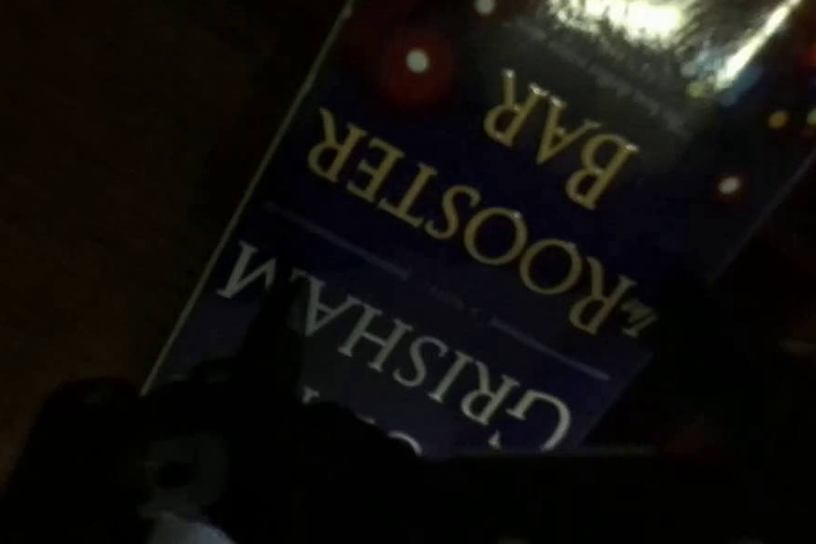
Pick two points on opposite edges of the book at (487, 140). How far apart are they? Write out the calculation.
Actual size ≈ 10.1 cm
Edge pixels: (321, 53), (724, 266)
Apparent size = √((724 − 321)² + (266 − 53)²) = 456 px
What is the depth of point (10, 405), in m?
0.200
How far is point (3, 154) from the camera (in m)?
0.174
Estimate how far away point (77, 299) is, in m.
0.188
